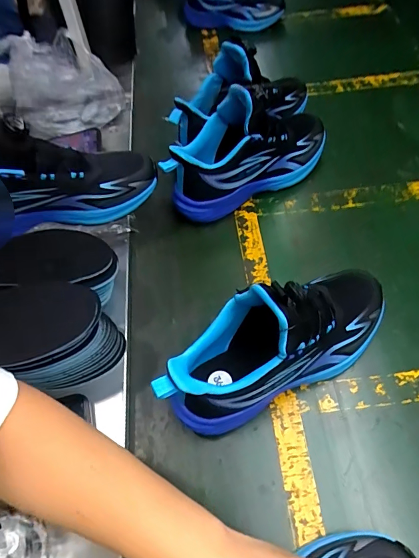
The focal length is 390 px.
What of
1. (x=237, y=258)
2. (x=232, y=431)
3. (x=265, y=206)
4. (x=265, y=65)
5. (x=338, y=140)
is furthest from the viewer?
(x=265, y=65)

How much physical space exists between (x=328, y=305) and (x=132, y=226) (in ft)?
1.049

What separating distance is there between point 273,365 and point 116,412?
0.655ft

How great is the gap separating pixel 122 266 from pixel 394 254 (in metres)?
0.383

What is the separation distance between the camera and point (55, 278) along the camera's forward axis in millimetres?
421

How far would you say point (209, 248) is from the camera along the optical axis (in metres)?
0.579

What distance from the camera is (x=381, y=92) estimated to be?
2.506 feet

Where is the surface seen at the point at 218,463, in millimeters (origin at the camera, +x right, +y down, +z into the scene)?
(10, 199, 419)

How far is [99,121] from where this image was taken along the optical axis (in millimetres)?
733

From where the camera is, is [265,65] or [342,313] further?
[265,65]

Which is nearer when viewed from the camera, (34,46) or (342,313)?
(342,313)

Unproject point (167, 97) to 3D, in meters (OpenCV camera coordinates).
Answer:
(-0.093, -0.400, 0.860)

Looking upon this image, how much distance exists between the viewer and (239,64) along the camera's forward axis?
0.567 metres

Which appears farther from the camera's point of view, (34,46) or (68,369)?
(34,46)

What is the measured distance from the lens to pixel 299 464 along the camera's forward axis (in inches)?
16.22

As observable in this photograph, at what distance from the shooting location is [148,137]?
31.12 inches

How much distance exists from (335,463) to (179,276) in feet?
0.975

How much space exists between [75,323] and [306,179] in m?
0.424

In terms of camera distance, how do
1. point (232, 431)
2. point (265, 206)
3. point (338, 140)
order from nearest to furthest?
1. point (232, 431)
2. point (265, 206)
3. point (338, 140)

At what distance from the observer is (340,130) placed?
0.720 meters

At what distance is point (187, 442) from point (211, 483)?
0.048m

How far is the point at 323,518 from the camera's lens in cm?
38.7

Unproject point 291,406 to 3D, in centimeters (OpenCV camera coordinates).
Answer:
(9.4, 14.6, 44.4)
